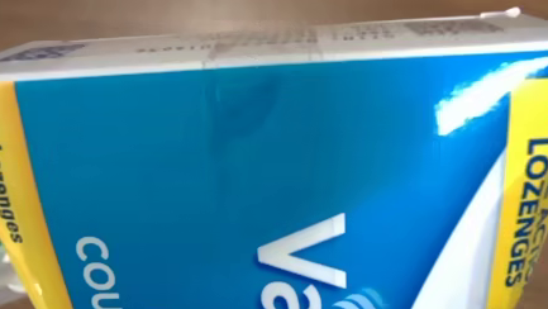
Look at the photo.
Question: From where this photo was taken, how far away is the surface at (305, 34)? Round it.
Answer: approx. 6 cm

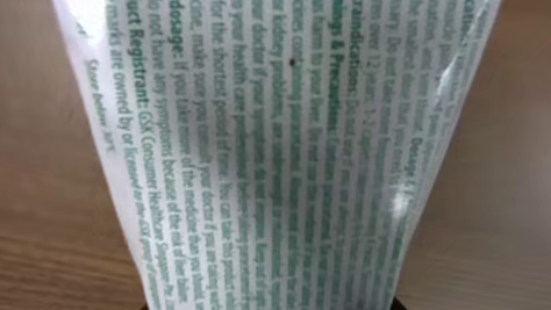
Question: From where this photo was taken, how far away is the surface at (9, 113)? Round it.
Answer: approx. 13 cm

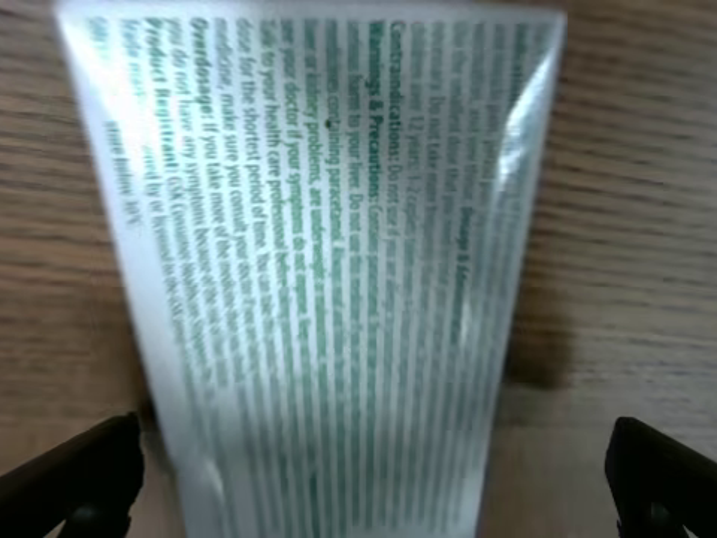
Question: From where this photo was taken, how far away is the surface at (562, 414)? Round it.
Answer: approx. 11 cm

